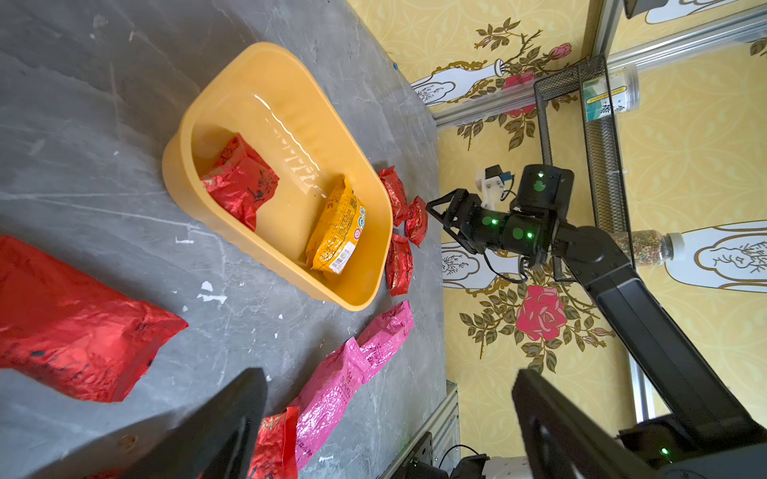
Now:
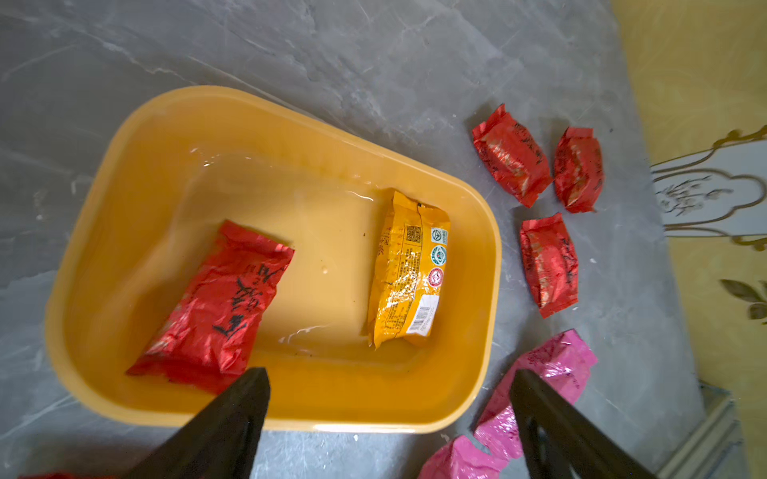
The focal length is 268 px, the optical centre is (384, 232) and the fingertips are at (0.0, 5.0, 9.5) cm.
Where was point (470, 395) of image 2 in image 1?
[368, 301]
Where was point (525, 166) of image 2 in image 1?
[399, 202]
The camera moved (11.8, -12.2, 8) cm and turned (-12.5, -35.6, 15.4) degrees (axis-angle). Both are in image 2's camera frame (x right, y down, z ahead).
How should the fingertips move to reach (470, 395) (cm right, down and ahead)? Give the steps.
Same point in image 1: (368, 301)
Lens distortion: small
With the camera's turn undone = (368, 301) rotated by (12.5, 35.6, -15.4) degrees = (564, 224)
Shift in y = 224 − 395 = -171 px
Pixels from centre = 224 − 232 = -8 px
Depth = (focal length × move down − pixels from centre × move ahead) ÷ shift = (268 × (-12.2) − (-8) × 8) ÷ (-171) = (-3269.6 − (-64)) ÷ (-171) = -3205.6 ÷ (-171) = 18.7 cm
Right of the camera ≈ 6.0 cm
Down from the camera ≈ 10.7 cm
Offset = (right, down, depth) − fingertips = (6.0, 10.7, 18.7) − (0.0, 5.0, 9.5) = (6.0, 5.7, 9.2) cm
If I closed now, would that point be between the fingertips? no
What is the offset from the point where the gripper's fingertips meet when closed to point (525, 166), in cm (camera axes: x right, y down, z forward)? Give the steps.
Same point in image 1: (399, 202)
Lens distortion: small
With the camera's turn undone = (399, 202) rotated by (12.5, 35.6, -15.4) degrees = (582, 90)
Shift in y = 90 − 166 = -76 px
Pixels from centre = 90 − 232 = -142 px
Depth = (focal length × move down − pixels from centre × move ahead) ÷ shift = (268 × (-12.2) − (-142) × 8) ÷ (-76) = (-3269.6 − (-1136)) ÷ (-76) = -2133.6 ÷ (-76) = 28.1 cm
Right of the camera ≈ 14.7 cm
Down from the camera ≈ -6.4 cm
Offset = (right, down, depth) − fingertips = (14.7, -6.4, 28.1) − (0.0, 5.0, 9.5) = (14.7, -11.4, 18.6) cm
If I closed now, would that point be between the fingertips? no
